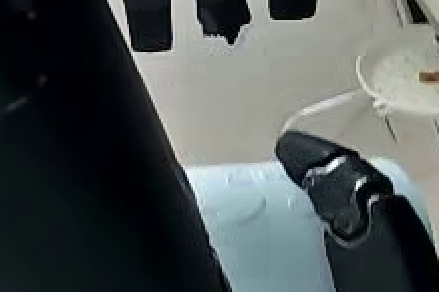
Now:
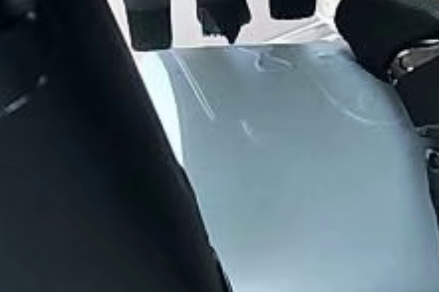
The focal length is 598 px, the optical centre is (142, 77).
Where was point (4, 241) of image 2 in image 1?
on the gripper
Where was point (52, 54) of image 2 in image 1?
on the gripper
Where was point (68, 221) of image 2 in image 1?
on the gripper
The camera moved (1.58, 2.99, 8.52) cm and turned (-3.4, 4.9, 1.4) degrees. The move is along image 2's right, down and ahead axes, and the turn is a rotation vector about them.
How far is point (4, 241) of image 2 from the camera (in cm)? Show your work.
Same point in image 1: it moves with the camera, so can't triangulate
Estimated depth ≈ 6.7 cm
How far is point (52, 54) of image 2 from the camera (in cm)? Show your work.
Same point in image 1: it moves with the camera, so can't triangulate
Estimated depth ≈ 6.3 cm
